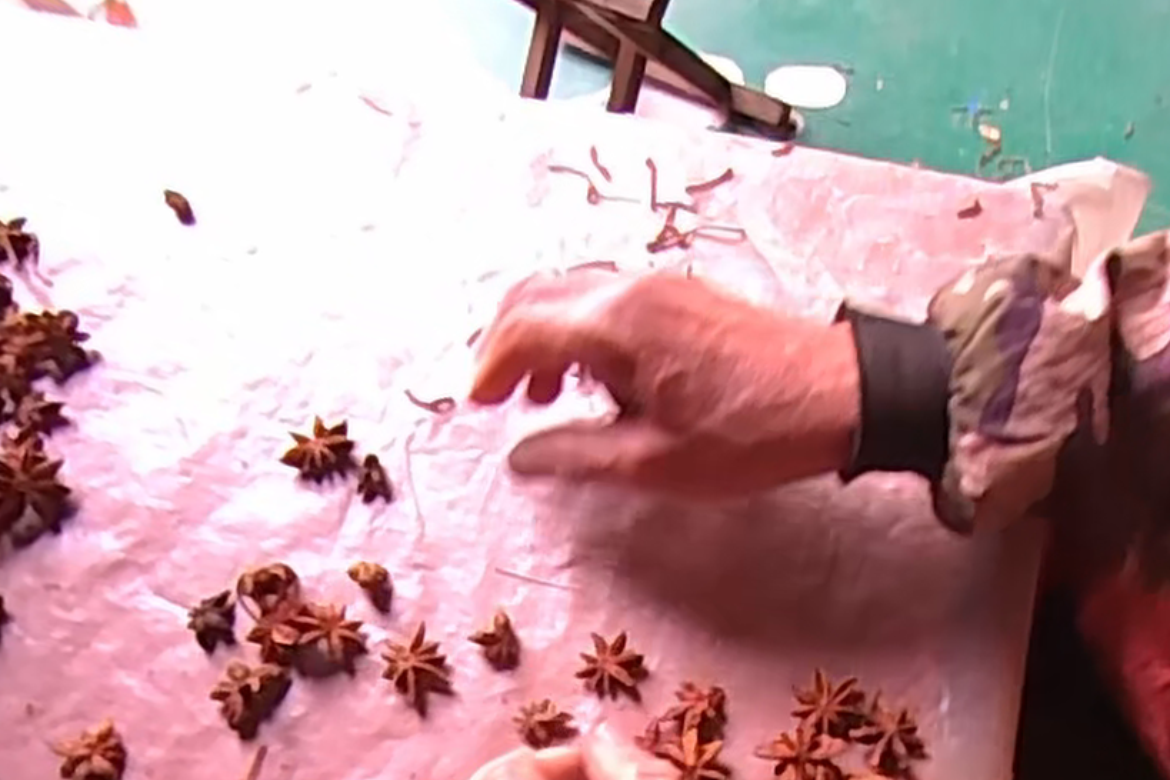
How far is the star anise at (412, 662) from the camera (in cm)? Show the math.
Opposite edges: (389, 639), (424, 707)
Physical span: about 2.8 cm
Span in pixels = sqrt((424 - 389)^2 + (707 - 639)^2) = 76 px
Focal length: about 1110 px
Depth = focal length * physical span / span in pixels = 1110 * 2.8 / 76 = 40.9 cm
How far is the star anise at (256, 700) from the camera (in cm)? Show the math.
Opposite edges: (283, 667), (234, 733)
Physical span: about 3.0 cm
Span in pixels = sqrt((283 - 234)^2 + (733 - 667)^2) = 82 px
Depth = focal length * physical span / span in pixels = 1110 * 3.0 / 82 = 40.6 cm
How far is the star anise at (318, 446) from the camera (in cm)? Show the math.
Opposite edges: (280, 459), (356, 459)
Physical span: about 3.2 cm
Span in pixels = 356 - 280 = 76 px
Depth = focal length * physical span / span in pixels = 1110 * 3.2 / 76 = 46.7 cm
